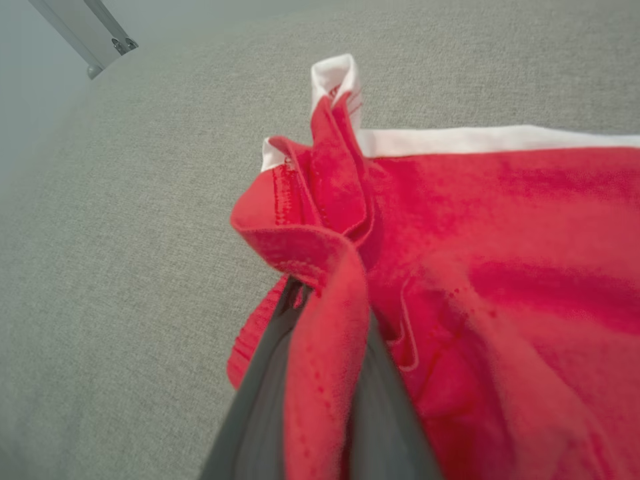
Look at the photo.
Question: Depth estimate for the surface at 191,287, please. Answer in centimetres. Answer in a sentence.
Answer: Along the camera's viewing axis, the surface at 191,287 is 20.5 cm out.

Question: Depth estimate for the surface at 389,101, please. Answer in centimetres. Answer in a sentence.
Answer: Along the camera's viewing axis, the surface at 389,101 is 21.8 cm out.

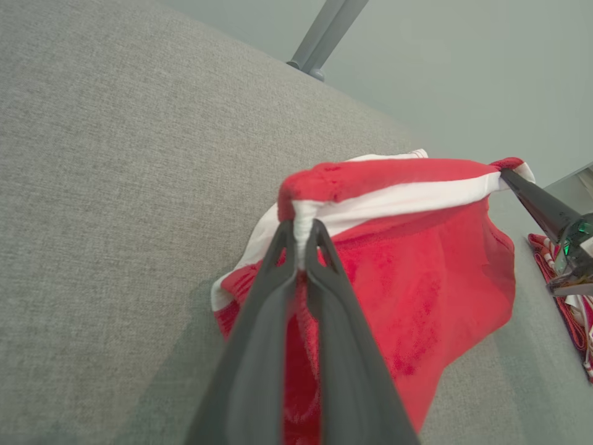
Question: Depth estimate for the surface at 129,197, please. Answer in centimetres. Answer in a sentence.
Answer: Along the camera's viewing axis, the surface at 129,197 is 15.0 cm out.

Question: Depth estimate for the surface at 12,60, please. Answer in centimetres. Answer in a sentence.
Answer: Along the camera's viewing axis, the surface at 12,60 is 14.8 cm out.

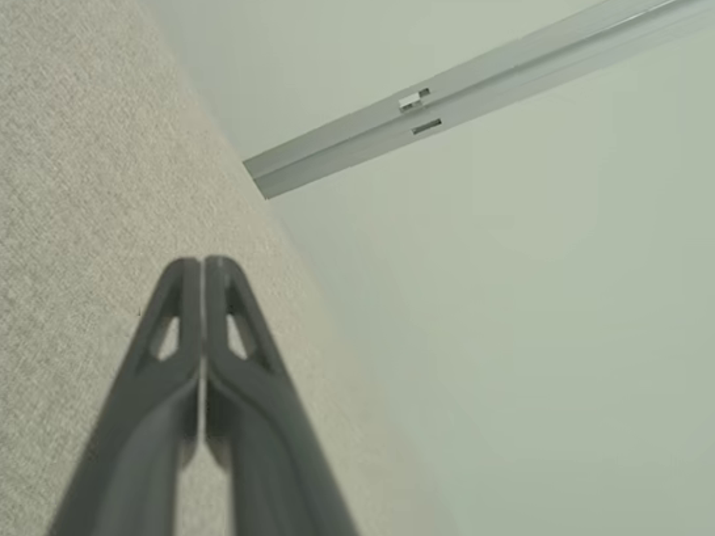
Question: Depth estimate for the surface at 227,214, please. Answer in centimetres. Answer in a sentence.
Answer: Along the camera's viewing axis, the surface at 227,214 is 37.0 cm out.

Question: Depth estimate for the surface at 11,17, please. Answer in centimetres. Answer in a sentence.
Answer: Along the camera's viewing axis, the surface at 11,17 is 22.3 cm out.

